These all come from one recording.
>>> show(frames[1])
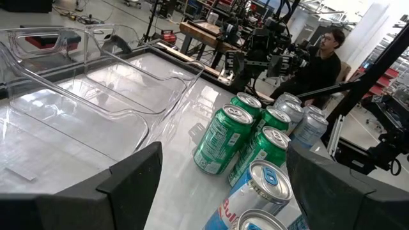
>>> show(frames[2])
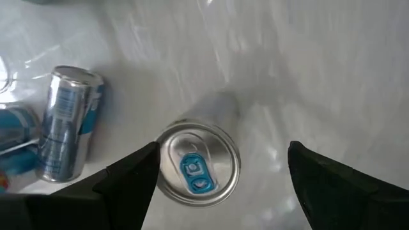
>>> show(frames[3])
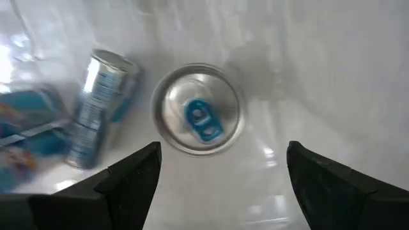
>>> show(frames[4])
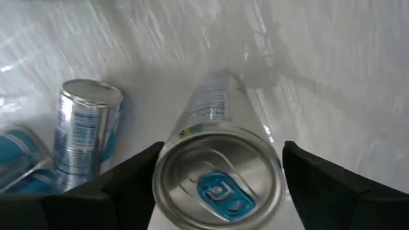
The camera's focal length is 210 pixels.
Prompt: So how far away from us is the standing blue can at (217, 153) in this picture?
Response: 8.1 cm

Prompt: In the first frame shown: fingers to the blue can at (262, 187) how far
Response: 11.7 cm

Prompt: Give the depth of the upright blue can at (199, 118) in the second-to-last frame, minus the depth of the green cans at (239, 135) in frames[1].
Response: -7.2 cm

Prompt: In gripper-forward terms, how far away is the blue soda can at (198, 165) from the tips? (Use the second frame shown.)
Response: 1.3 cm

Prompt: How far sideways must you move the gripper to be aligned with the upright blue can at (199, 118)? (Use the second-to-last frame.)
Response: Left 1.9 cm

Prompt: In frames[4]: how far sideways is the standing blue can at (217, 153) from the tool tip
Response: Left 0.5 cm

